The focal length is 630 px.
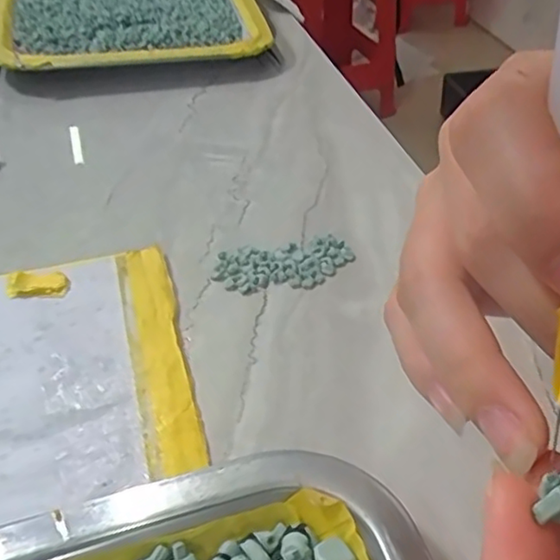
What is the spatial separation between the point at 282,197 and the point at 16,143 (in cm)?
16.5

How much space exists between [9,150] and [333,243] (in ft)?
0.657

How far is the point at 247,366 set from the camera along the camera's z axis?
0.825 feet

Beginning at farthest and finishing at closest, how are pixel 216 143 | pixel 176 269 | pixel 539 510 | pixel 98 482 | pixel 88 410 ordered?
pixel 216 143
pixel 176 269
pixel 88 410
pixel 98 482
pixel 539 510

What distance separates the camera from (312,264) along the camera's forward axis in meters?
0.293

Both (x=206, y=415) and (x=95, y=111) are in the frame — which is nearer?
(x=206, y=415)

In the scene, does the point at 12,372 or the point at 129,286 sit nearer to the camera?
the point at 12,372

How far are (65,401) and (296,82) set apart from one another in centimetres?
29.1

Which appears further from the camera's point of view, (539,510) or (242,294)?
(242,294)

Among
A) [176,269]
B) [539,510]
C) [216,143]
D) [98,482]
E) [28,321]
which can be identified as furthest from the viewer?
[216,143]

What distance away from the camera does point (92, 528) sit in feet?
0.600

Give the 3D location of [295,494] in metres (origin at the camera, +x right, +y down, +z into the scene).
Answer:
(0.005, 0.066, 0.190)

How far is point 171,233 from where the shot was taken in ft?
1.036

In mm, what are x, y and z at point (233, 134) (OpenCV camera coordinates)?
(-27, -88, 390)

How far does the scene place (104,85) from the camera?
418 mm

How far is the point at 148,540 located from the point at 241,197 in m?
0.199

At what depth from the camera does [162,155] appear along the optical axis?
37.3 centimetres

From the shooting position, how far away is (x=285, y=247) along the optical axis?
0.996 feet

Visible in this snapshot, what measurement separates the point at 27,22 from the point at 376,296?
0.351 meters

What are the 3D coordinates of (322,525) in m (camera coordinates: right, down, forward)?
(0.013, 0.075, 0.190)

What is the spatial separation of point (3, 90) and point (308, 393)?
314mm

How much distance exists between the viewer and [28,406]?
0.231 meters

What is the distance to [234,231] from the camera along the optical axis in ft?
1.042
